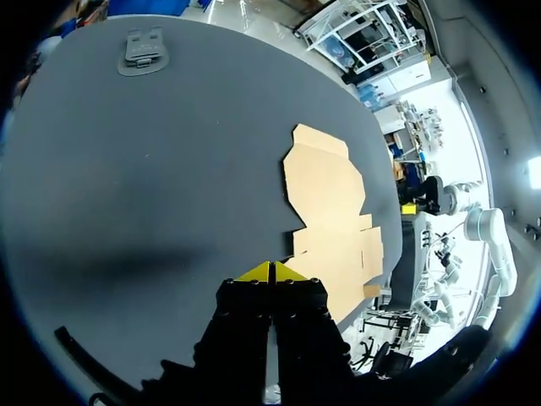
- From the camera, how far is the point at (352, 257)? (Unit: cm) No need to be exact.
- The estimated depth of the point at (352, 257) from the camera is 34 centimeters.
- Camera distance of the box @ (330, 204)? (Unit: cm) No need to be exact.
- The picture puts the box @ (330, 204) at a depth of 31 centimeters.
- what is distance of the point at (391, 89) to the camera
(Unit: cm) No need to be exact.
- Along the camera's viewing axis, the point at (391, 89) is 275 centimeters out.
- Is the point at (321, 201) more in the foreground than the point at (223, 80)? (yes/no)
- No.
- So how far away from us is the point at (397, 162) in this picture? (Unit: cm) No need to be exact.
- The distance between the lens and the point at (397, 162) is 316 centimeters.
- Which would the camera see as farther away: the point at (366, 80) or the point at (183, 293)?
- Between the point at (366, 80) and the point at (183, 293), the greater distance from the camera belongs to the point at (366, 80).
